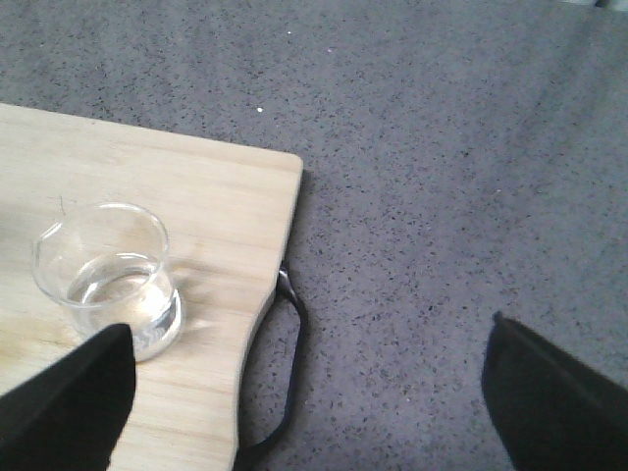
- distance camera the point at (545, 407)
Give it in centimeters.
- 8.2 centimeters
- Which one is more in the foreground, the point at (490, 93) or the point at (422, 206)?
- the point at (422, 206)
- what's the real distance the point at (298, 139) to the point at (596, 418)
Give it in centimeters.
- 29.3 centimeters
